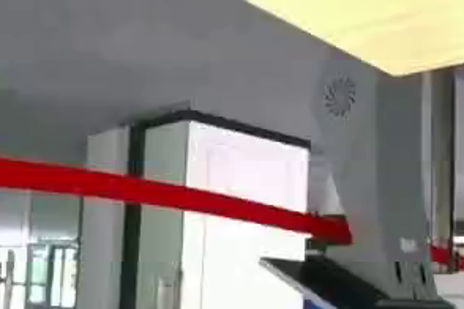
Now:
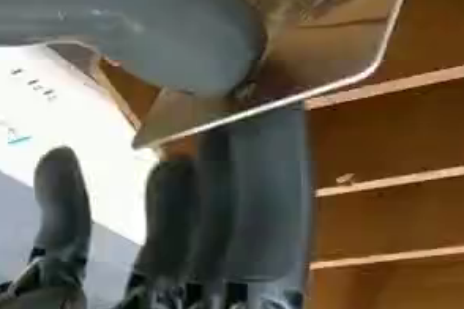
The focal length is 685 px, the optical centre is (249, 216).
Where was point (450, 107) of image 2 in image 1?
out of view
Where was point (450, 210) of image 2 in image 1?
out of view
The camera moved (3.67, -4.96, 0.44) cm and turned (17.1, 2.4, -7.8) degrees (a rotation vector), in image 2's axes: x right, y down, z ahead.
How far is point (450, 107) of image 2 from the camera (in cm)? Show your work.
Same point in image 1: out of view, so can't triangulate
Depth ≈ 15.2 cm
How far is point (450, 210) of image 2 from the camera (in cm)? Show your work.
Same point in image 1: out of view, so can't triangulate
Depth ≈ 16.5 cm
